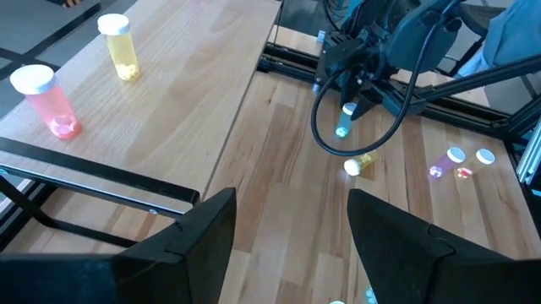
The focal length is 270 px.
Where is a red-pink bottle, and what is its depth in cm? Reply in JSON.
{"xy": [32, 79], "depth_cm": 20.1}
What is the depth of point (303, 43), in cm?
66.1
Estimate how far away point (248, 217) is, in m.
0.39
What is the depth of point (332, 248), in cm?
37.9
